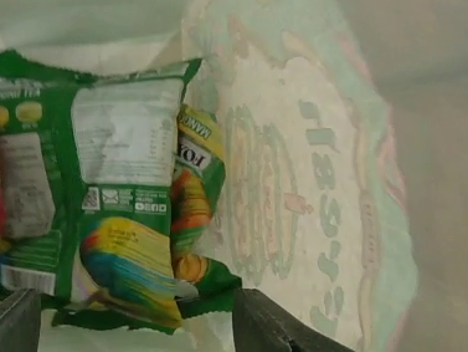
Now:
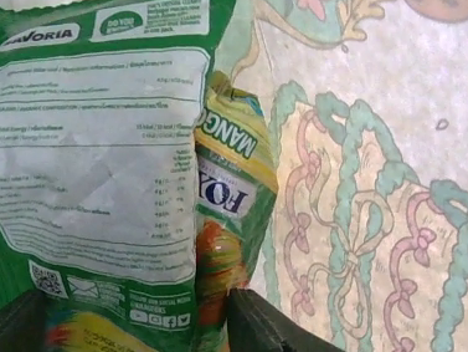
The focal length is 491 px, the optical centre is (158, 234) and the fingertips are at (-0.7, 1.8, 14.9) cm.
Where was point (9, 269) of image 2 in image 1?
[78, 194]
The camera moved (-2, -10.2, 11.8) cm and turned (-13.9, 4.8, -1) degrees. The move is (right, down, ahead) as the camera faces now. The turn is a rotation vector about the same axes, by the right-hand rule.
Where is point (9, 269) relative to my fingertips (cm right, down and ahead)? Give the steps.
In image 1: (78, 194)
Lens distortion: small
Without the rotation = (78, 194) rotated by (13.9, -4.8, 1) degrees = (31, 65)
Disparity in y = 65 - 269 = -204 px
Pixels from centre = 65 - 234 = -169 px
Depth = (focal length * move down - pixels from centre * move ahead) / disparity = (491 * (-10.2) - (-169) * 11.8) / (-204) = (-5008.2 - (-1994.2)) / (-204) = -3014 / (-204) = 14.8 cm
Right of the camera = (x - centre x) * depth / focal length = (9 - 158) * 14.8 / 491 = -4.5 cm
Down from the camera = (y - centre y) * depth / focal length = (269 - 234) * 14.8 / 491 = 1.1 cm
Offset = (right, down, depth) - fingertips = (-4.5, 1.1, 14.8) - (-0.7, 1.8, 14.9) = (-3.8, -0.7, -0.1) cm
Between the fingers? maybe
